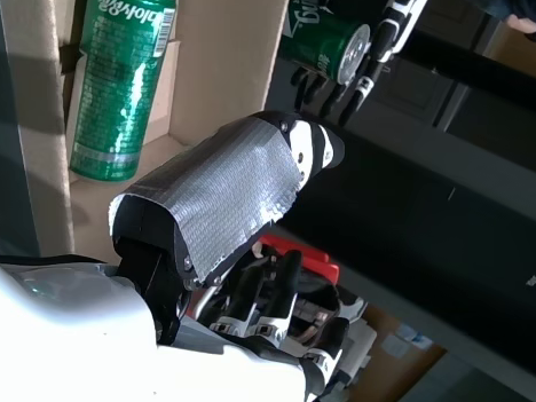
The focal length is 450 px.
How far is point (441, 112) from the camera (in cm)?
224.8
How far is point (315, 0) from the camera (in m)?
0.566
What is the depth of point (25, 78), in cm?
17.9
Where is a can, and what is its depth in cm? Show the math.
Location: (129, 9)
Opposite edges: (84, 69), (156, 85)
Size in the image = sqrt((156 - 84)^2 + (85 - 69)^2) = 74 px
Real size ≈ 4.4 cm
Distance from the camera = focal length * real size / size in the image = 450 * 4.4 / 74 = 26.8 cm
